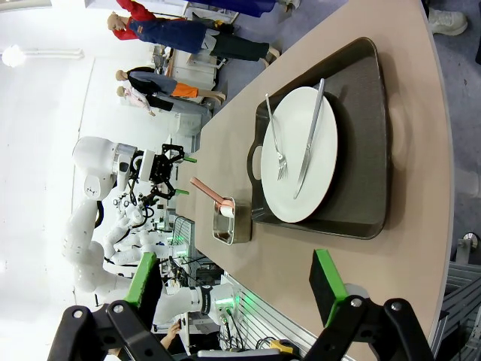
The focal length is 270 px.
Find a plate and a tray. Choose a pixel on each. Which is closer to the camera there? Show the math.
Plate: pixel (293, 114), depth: about 53.0 cm
Tray: pixel (351, 210), depth: about 38.7 cm
Compare the depths: 38.7 < 53.0
Answer: tray
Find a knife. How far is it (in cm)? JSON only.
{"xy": [304, 165], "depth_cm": 48.1}
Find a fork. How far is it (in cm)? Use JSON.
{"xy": [282, 162], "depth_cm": 55.7}
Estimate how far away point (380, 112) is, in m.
0.337
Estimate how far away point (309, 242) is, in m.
0.482
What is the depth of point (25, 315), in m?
3.585
